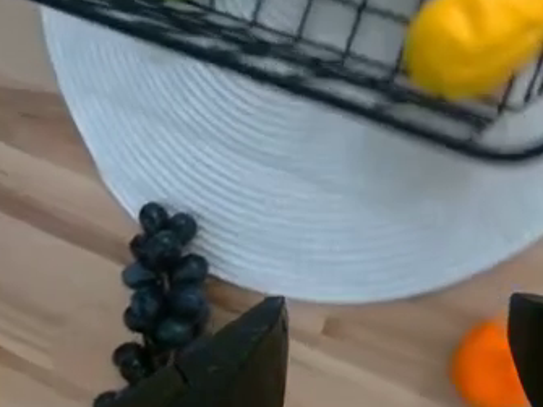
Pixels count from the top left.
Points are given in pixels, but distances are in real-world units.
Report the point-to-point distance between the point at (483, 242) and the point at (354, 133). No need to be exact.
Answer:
My estimate is 9 cm.
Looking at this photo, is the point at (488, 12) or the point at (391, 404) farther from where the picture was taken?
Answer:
Farther: the point at (391, 404)
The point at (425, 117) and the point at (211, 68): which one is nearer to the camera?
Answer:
That's the point at (425, 117).
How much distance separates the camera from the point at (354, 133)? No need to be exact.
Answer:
The point at (354, 133) sits about 28 cm away.
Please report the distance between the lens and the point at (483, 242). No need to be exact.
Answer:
Around 26 cm.
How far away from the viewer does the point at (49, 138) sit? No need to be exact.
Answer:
The depth is 36 cm.
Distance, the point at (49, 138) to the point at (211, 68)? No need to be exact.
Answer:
Around 12 cm.
